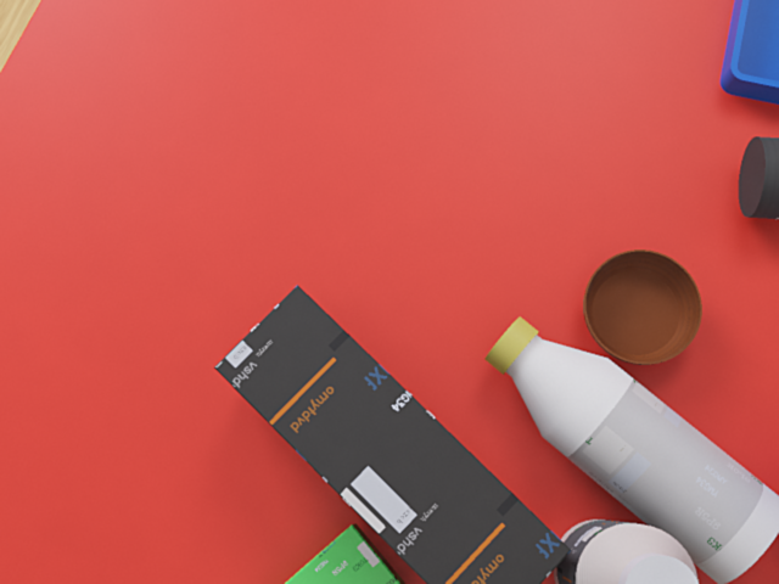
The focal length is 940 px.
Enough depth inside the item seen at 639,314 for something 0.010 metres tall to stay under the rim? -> Yes
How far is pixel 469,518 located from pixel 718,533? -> 0.126 metres
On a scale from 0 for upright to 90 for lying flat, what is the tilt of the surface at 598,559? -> 25 deg
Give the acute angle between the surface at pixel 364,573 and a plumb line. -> 90 deg
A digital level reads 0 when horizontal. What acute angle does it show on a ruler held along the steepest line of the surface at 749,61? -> 0 deg
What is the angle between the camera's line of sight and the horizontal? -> 78 deg
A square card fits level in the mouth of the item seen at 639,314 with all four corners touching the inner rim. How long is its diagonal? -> 0.062 metres
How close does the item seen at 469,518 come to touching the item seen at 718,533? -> 0.036 metres
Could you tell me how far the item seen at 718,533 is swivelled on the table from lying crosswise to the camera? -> 41 deg
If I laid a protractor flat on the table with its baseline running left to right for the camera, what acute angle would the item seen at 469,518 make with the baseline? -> 44 deg
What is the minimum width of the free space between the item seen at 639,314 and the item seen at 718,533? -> 0.006 metres
